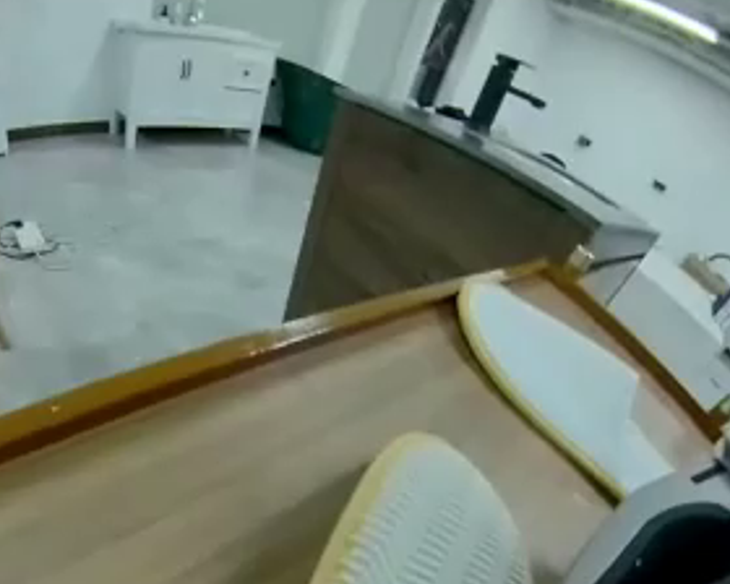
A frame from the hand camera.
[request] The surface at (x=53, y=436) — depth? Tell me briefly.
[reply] I'd say 11.0 cm.
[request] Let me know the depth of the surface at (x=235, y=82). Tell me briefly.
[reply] Depth: 260.0 cm.
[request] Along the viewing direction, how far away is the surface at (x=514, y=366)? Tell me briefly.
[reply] I'd estimate 25.9 cm.
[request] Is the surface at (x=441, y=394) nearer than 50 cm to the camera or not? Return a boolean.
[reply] true
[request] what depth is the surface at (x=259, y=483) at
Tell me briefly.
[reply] 13.6 cm.
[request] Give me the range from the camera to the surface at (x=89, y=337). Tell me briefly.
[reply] 97.6 cm or so.
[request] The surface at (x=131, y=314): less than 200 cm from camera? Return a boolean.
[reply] true
